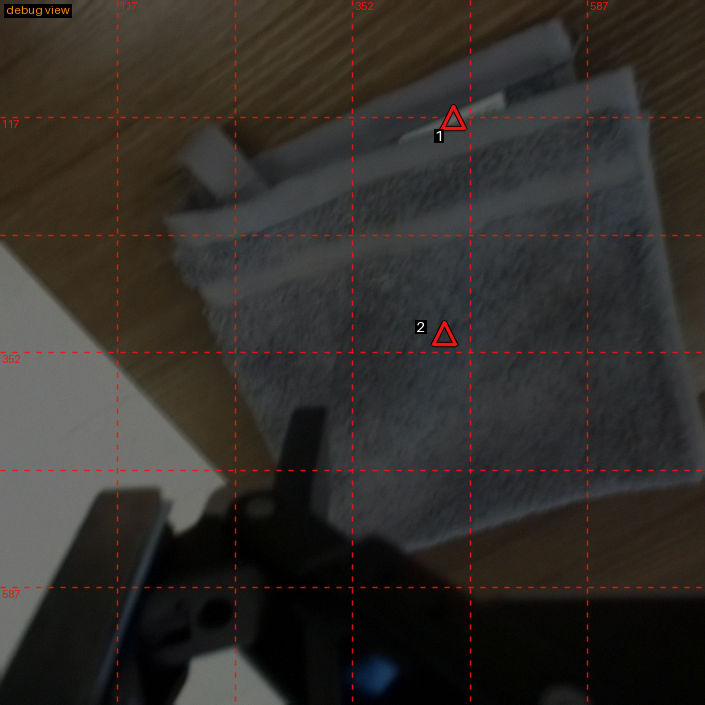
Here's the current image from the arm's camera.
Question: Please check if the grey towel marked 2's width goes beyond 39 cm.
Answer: no

